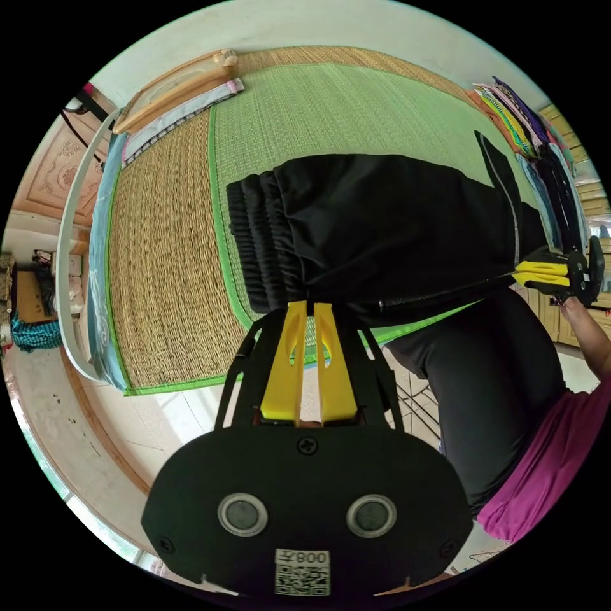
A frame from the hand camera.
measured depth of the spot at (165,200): 286 mm
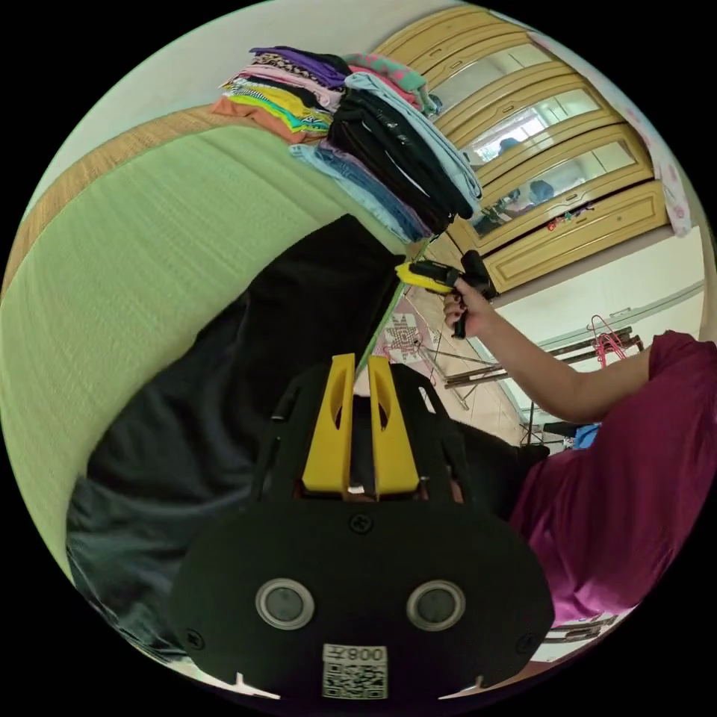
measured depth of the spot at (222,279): 339 mm
